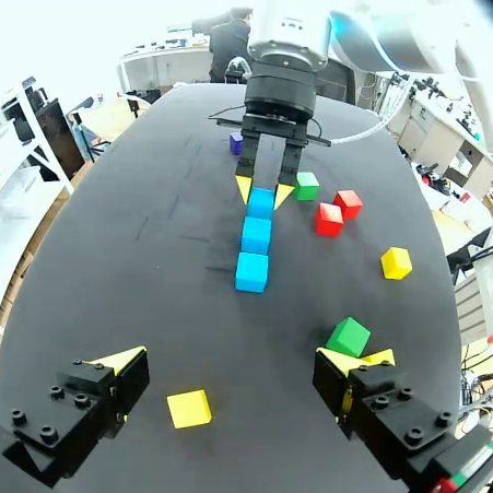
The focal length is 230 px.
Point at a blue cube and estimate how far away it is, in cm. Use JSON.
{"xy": [253, 267], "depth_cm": 22.8}
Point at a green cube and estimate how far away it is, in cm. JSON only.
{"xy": [308, 185], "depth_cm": 28.9}
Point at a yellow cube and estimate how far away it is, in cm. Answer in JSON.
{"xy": [189, 409], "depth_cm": 16.4}
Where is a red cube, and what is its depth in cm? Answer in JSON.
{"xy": [330, 223], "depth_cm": 26.2}
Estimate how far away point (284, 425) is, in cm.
18.0
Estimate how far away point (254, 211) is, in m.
0.275
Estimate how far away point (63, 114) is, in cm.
113.9
